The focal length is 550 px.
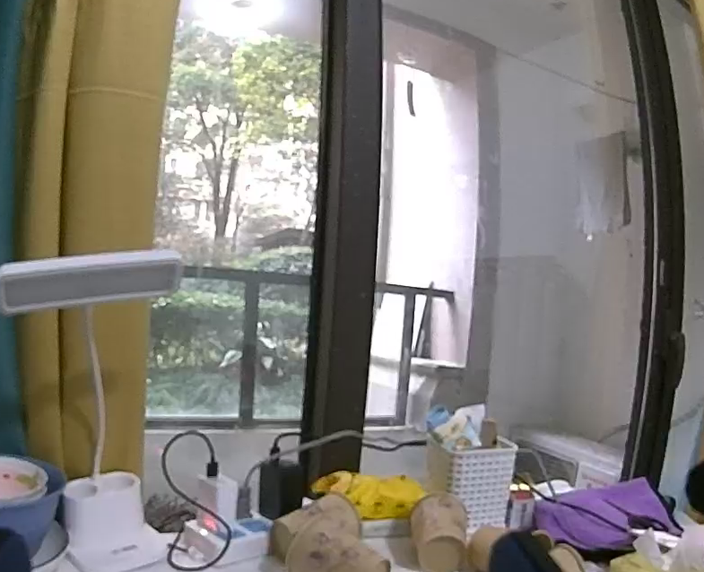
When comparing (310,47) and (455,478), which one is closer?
(455,478)

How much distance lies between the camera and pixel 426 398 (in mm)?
874

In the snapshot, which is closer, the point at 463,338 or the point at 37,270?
the point at 37,270

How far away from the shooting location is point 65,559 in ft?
1.481

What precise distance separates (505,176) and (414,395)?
16.51 inches

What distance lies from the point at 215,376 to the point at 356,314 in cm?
21.2

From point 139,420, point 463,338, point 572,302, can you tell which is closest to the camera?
point 139,420

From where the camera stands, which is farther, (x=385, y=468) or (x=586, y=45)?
(x=586, y=45)

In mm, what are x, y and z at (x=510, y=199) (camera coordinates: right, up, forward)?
(286, 160, 952)

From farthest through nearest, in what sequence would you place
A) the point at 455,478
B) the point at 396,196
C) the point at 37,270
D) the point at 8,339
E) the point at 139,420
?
1. the point at 396,196
2. the point at 455,478
3. the point at 139,420
4. the point at 8,339
5. the point at 37,270

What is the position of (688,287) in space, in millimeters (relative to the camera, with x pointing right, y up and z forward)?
(848, 34, 1194)

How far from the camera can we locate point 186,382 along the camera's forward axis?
2.330ft

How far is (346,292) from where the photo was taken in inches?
29.40

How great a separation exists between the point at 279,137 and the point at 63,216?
35.9 centimetres

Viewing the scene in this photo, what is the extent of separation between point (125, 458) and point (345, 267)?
0.378m

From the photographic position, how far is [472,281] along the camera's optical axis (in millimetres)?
910

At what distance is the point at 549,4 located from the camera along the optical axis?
103.6cm

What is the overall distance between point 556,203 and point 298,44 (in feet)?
1.854

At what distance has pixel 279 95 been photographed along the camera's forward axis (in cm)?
77.0

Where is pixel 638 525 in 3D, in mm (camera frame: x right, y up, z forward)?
(386, -285, 595)

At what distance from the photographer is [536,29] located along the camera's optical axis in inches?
39.59

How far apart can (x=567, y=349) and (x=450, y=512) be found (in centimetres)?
60.0

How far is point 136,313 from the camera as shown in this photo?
0.543 m
